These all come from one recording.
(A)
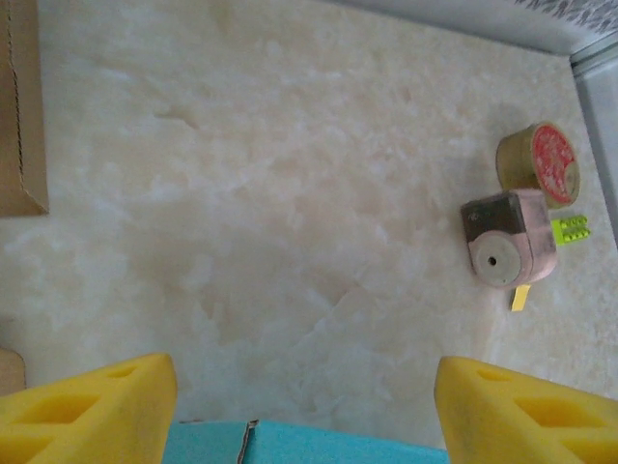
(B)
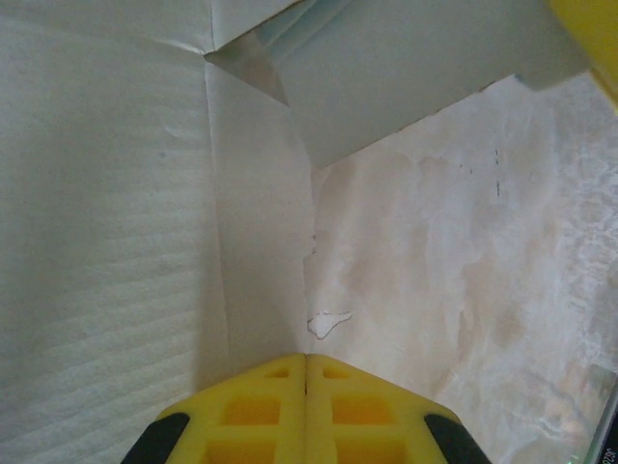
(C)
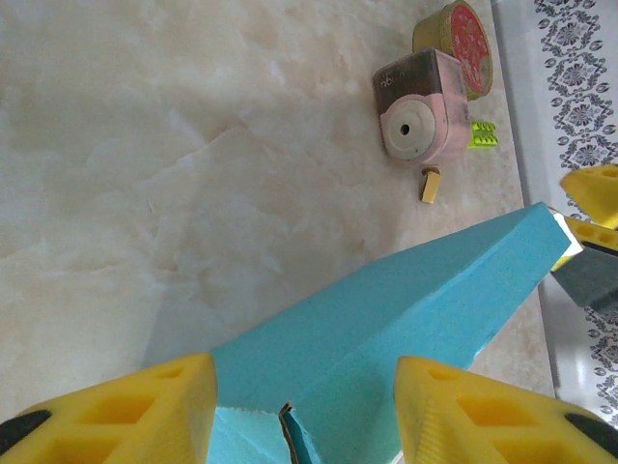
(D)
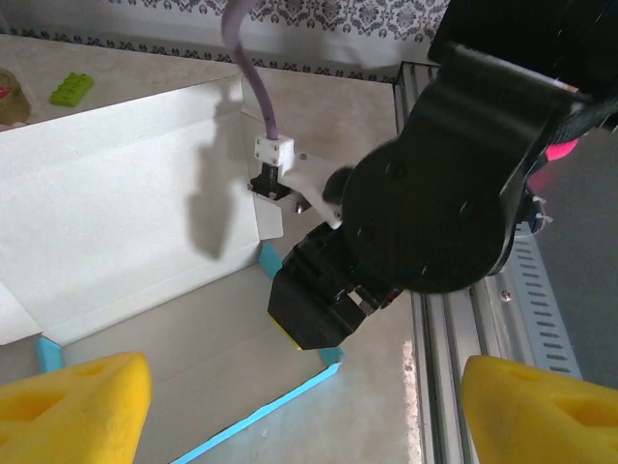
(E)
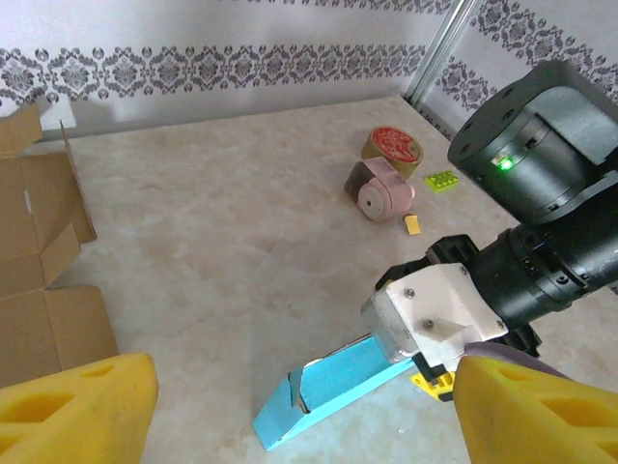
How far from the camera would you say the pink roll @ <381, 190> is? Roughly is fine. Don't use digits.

Fifty-two centimetres

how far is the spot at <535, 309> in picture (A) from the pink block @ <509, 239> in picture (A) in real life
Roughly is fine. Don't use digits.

Thirteen centimetres

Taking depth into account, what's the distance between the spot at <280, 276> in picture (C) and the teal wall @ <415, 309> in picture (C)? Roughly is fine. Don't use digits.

Thirteen centimetres

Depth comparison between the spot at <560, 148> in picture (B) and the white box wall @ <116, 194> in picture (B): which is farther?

The spot at <560, 148> in picture (B)

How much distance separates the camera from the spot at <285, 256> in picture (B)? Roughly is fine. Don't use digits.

Ten centimetres

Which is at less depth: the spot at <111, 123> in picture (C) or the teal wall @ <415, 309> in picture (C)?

The teal wall @ <415, 309> in picture (C)

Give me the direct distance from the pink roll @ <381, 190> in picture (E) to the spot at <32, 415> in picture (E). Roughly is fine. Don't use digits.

Forty-nine centimetres

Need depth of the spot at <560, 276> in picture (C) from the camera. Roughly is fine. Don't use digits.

Twenty-seven centimetres

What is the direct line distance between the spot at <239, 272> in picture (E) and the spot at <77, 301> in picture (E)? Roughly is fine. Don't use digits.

Seventeen centimetres

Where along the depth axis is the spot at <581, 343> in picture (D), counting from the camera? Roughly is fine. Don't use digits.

Thirty-five centimetres

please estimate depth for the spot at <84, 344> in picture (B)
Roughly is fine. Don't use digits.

Seven centimetres

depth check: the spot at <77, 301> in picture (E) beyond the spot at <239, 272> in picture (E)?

No

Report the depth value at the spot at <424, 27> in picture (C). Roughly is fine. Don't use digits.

Thirty-eight centimetres

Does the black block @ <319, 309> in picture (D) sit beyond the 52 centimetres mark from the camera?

No

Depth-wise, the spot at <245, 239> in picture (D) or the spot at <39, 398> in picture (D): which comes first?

The spot at <39, 398> in picture (D)

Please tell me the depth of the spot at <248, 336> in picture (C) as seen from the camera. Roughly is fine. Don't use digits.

Twenty centimetres

